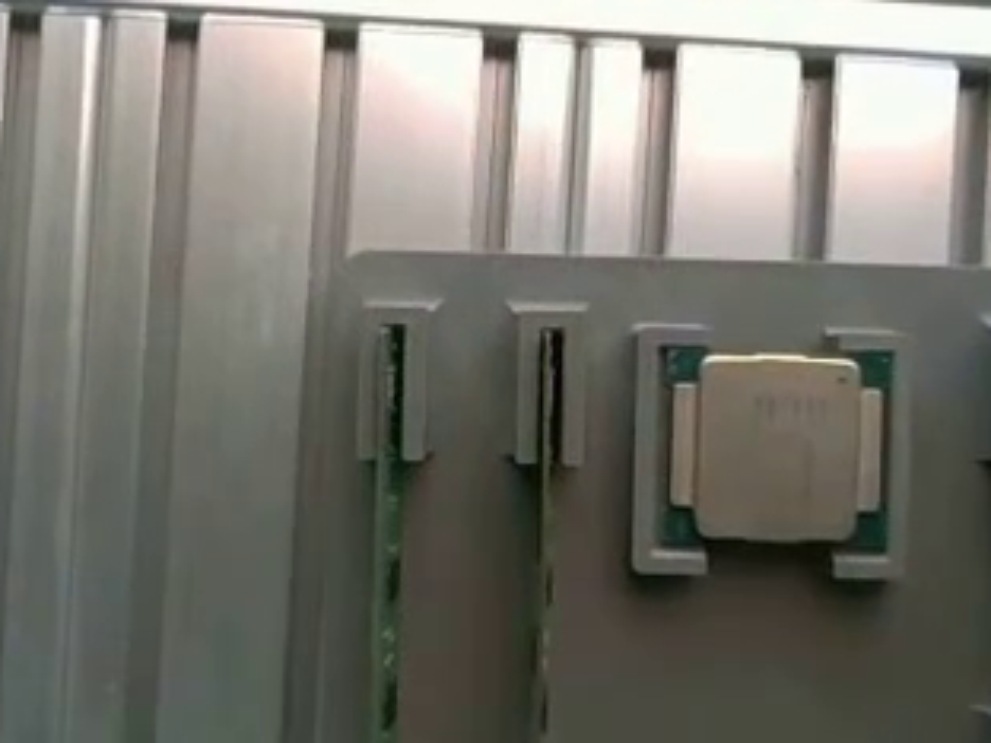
Output the position of the square silver processor chip relative to the camera: x, y, z in inches, axes x right, y down, z forward. Answer: (2.9, 0.8, 11.4)
